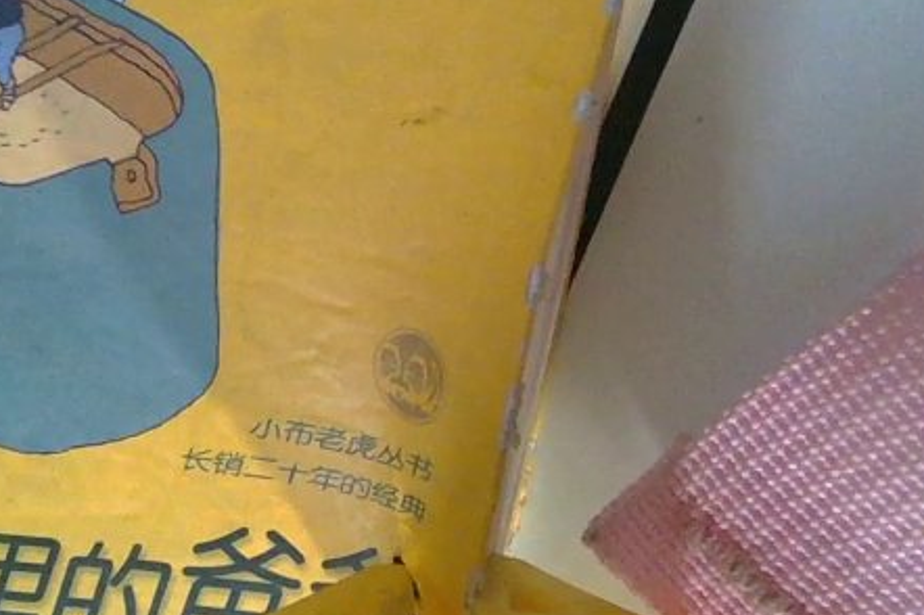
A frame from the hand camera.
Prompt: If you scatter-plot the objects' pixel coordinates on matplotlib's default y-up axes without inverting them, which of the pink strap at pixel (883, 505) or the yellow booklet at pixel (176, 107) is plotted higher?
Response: the pink strap

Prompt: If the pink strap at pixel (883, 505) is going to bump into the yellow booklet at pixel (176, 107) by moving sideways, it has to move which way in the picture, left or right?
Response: left

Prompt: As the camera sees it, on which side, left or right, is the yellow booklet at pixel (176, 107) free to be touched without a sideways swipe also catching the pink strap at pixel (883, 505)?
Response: left

